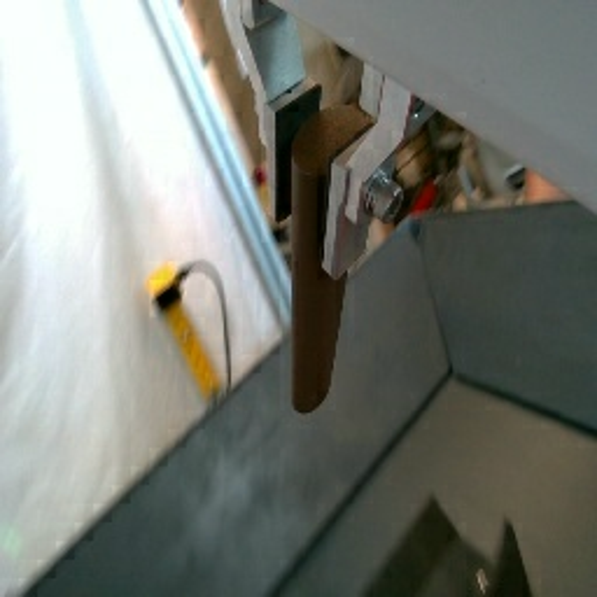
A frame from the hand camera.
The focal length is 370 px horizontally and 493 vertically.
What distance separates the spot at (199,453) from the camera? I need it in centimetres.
The spot at (199,453) sits about 53.7cm away.

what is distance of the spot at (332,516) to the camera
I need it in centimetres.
The camera is 50.4cm from the spot at (332,516).

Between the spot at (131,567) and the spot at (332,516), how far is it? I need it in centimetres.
Close to 27.2cm.

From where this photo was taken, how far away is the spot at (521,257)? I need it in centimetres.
Roughly 51.6cm from the viewpoint.

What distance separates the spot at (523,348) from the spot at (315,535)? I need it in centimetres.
I'd say 33.9cm.

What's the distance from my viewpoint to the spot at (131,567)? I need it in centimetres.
Looks like 47.7cm.

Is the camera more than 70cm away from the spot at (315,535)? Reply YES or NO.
NO

